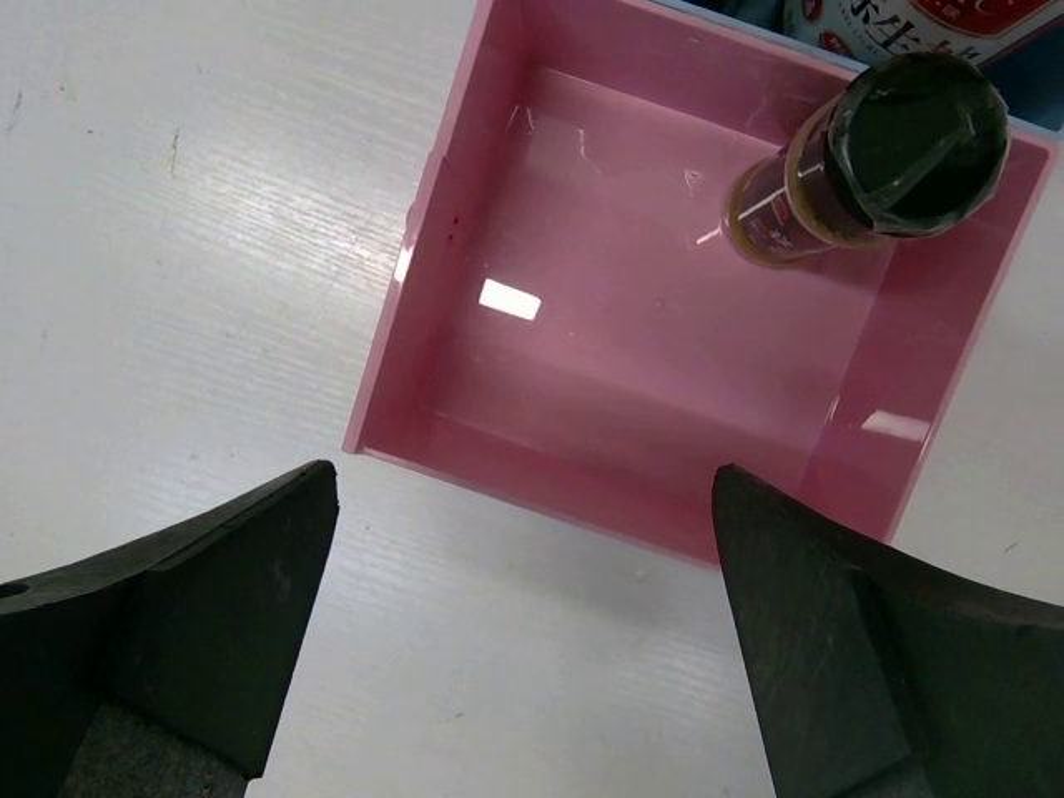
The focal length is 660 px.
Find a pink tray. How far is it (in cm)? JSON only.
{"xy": [436, 250], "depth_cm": 21.0}
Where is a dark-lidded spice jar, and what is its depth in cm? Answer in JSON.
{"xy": [865, 158], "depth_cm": 14.5}
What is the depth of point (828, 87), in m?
0.187
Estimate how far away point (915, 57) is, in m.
0.144
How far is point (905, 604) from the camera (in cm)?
7.0
